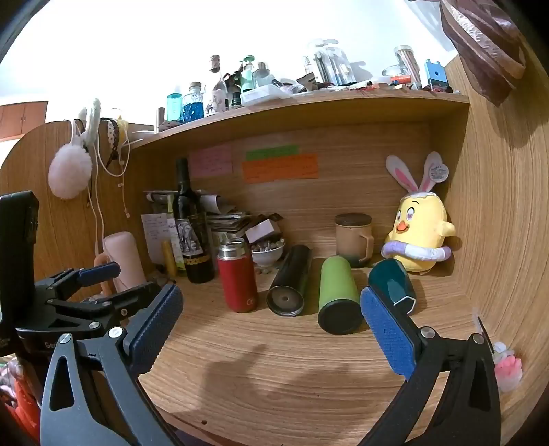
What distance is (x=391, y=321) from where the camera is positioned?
0.231 feet

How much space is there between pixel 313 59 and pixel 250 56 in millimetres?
166

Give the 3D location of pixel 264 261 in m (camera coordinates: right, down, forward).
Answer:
(-0.016, 0.085, 0.527)

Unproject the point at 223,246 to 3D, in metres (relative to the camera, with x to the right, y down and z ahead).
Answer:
(-0.078, 0.031, 0.350)

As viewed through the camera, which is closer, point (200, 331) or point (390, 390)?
point (390, 390)

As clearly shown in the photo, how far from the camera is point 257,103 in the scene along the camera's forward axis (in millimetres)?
305

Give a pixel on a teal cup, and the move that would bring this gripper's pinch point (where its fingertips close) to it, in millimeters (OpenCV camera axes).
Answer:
[393,284], offset (194, 54, 158)

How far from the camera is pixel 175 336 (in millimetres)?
296

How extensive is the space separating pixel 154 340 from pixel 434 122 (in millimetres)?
604

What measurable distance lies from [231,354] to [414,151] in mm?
595

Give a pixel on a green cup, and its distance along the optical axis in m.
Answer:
(338, 295), 0.275 m

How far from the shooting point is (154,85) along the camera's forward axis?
1.955 feet

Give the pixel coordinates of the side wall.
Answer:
[497,240]

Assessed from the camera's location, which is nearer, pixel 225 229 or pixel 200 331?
pixel 200 331

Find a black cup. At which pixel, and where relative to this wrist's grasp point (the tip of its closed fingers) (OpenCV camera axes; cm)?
[290, 279], offset (3.3, 5.2, 22.2)

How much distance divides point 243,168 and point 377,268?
43.4cm

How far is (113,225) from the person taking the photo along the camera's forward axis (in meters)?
0.425

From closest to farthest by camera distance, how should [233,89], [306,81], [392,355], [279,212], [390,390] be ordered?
[392,355] < [390,390] < [306,81] < [233,89] < [279,212]

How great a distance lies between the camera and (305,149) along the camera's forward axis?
0.516 metres

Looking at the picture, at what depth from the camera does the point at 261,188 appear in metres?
0.581

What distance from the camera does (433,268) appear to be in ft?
1.259
